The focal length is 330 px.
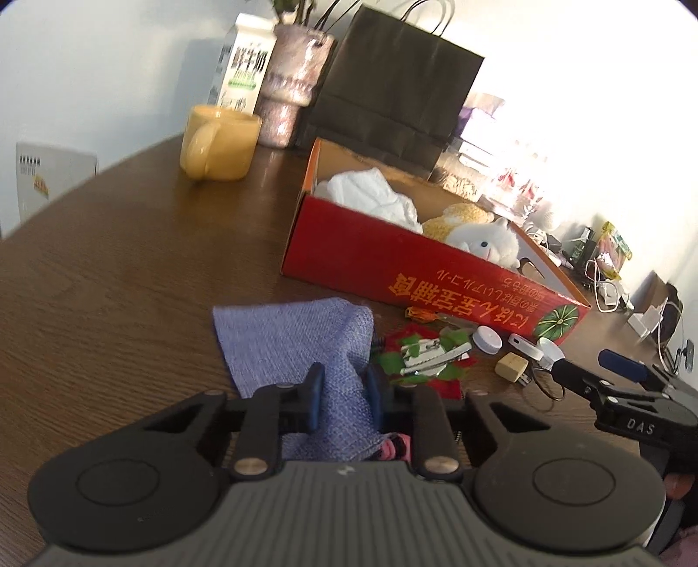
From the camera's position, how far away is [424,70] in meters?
0.483

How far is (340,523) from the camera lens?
0.043m

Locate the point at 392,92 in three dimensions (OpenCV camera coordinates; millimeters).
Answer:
(84, -362, 510)

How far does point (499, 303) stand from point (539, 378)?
90 mm

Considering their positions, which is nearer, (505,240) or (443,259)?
(443,259)

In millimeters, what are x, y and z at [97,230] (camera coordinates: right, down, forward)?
(-207, -51, 210)

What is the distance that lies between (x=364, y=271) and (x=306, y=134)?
1.376 ft

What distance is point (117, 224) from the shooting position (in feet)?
0.742

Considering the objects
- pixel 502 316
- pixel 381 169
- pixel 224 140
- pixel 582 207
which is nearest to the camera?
pixel 502 316

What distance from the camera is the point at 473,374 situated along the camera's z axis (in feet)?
0.799

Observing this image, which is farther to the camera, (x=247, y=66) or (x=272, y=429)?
(x=247, y=66)

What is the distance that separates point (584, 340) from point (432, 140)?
0.443m

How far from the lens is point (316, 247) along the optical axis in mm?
237

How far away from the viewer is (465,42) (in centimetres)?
51.7

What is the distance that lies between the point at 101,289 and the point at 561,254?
99.4 centimetres

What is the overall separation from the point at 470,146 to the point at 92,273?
0.589m

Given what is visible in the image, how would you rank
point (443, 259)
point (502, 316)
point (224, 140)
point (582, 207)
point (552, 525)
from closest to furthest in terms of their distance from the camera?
point (552, 525) < point (443, 259) < point (502, 316) < point (224, 140) < point (582, 207)

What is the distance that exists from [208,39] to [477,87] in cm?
60.6

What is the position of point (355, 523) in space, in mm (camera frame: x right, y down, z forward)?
(1, 38, 44)

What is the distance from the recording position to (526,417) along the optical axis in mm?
76

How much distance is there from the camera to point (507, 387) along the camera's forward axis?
0.801 ft

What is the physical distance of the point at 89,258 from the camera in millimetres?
185

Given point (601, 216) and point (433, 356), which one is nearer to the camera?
point (433, 356)
